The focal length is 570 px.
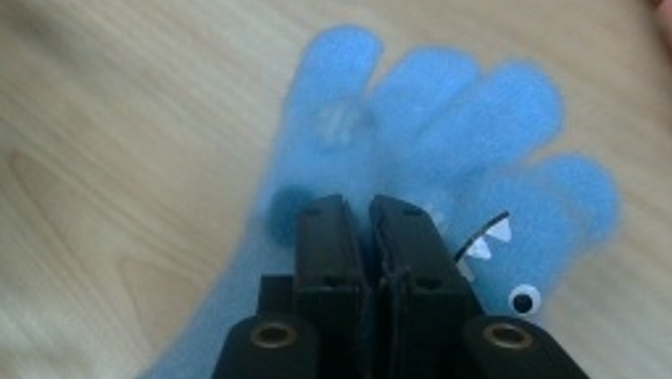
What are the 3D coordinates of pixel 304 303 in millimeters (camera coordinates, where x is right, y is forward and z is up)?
(-4, 75, -15)

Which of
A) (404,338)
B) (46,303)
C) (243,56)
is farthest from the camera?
(243,56)

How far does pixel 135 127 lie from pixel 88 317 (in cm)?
6.9

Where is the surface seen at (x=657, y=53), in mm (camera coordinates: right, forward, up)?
(117, 219, 49)

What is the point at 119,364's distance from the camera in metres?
0.166

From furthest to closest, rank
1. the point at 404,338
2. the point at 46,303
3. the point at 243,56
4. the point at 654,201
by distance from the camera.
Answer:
the point at 243,56 > the point at 654,201 > the point at 46,303 > the point at 404,338

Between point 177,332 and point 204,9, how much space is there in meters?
0.126

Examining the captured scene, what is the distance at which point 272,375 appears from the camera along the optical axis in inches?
2.46

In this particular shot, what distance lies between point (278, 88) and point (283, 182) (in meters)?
0.038

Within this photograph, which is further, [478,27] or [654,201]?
[478,27]

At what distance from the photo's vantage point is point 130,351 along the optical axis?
6.62 inches

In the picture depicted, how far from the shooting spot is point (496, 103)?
8.12 inches

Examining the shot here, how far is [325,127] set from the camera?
7.96 inches

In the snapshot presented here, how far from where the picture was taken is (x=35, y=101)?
8.08 inches

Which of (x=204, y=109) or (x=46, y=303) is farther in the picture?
(x=204, y=109)

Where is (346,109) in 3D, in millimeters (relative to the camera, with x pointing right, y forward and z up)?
(3, 206, 28)

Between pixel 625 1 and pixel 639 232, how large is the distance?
9.6cm

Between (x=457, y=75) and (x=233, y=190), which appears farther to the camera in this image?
(x=457, y=75)

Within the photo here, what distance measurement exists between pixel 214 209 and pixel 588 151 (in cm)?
12.8

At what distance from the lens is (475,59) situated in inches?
8.52

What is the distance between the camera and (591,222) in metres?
0.190

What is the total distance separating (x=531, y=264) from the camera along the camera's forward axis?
0.182 m

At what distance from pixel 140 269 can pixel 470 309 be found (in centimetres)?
13.1
